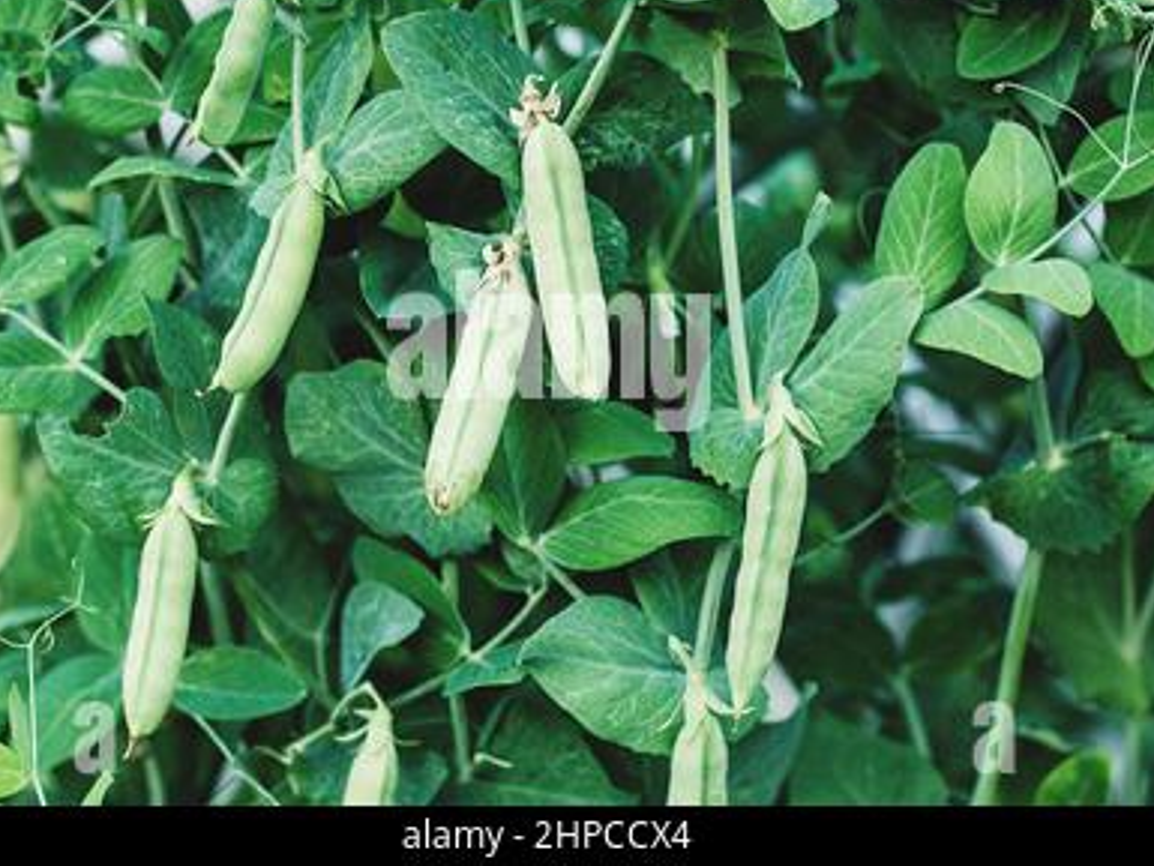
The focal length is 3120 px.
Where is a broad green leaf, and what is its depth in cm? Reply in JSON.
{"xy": [636, 522], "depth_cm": 79.3}
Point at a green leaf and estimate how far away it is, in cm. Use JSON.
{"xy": [376, 456], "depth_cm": 81.5}
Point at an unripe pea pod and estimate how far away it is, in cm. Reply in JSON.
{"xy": [768, 549], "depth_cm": 73.9}
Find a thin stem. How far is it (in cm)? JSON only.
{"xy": [729, 235], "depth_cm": 77.0}
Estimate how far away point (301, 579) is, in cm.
87.3
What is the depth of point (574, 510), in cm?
81.1
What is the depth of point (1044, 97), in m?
0.813
